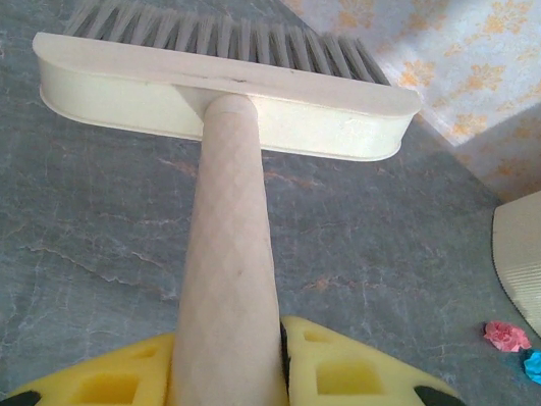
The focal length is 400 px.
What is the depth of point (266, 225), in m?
0.103
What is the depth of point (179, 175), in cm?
31.7
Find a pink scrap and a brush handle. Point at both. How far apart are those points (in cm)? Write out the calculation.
Pink scrap: pixel (507, 337), depth ≈ 48.9 cm
Brush handle: pixel (227, 390), depth ≈ 6.8 cm
Gap across the image ≈ 38.0 cm
Depth gap = 48.9 - 6.8 = 42.1 cm
Total distance = √(gap across the image² + depth gap²) = √(38.0² + 42.1²) = 56.7 cm
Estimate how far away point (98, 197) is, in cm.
27.0
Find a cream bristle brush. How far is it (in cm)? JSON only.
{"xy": [240, 87], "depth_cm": 14.4}
